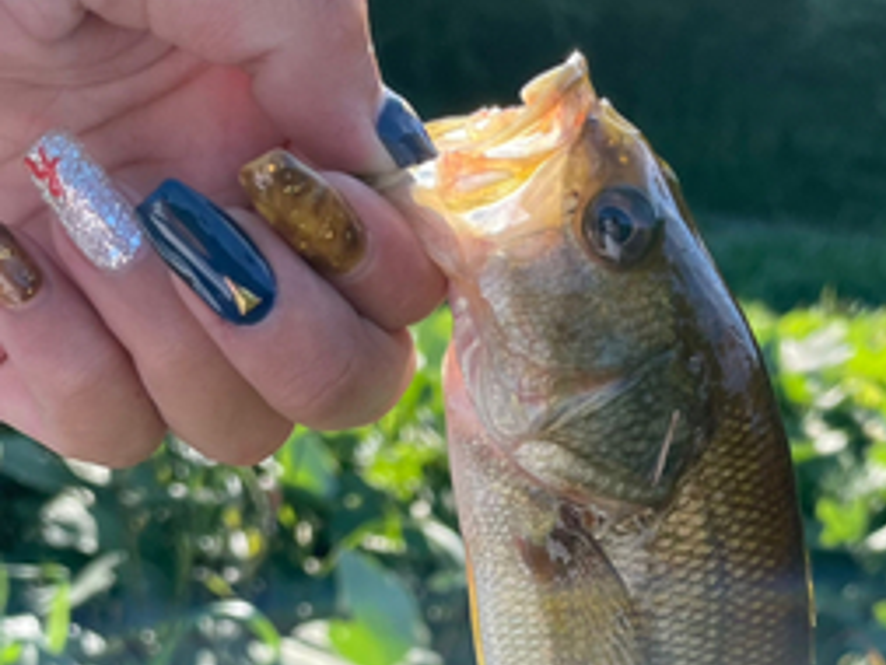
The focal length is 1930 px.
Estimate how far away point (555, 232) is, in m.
0.251
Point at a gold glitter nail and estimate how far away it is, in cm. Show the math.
Location: (306, 211)
Edge pixels: (253, 162), (358, 264)
Size in pixels = √((358 - 253)² + (264 - 162)²) = 146 px
Real size ≈ 2.0 cm
Depth = focal length · real size / size in pixels = 1930 · 2.0 / 146 = 26.4 cm
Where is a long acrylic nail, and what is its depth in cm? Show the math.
Location: (208, 253)
Edge pixels: (152, 194), (267, 313)
Size in pixels = √((267 - 152)² + (313 - 194)²) = 165 px
Real size ≈ 2.3 cm
Depth = focal length · real size / size in pixels = 1930 · 2.3 / 165 = 26.9 cm
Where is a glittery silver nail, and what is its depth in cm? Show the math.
Location: (85, 201)
Edge pixels: (40, 141), (127, 264)
Size in pixels = √((127 - 40)² + (264 - 141)²) = 151 px
Real size ≈ 2.0 cm
Depth = focal length · real size / size in pixels = 1930 · 2.0 / 151 = 25.6 cm
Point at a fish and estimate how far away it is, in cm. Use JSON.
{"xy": [635, 652], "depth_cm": 25.2}
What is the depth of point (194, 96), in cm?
29.2
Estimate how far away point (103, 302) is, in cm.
27.6
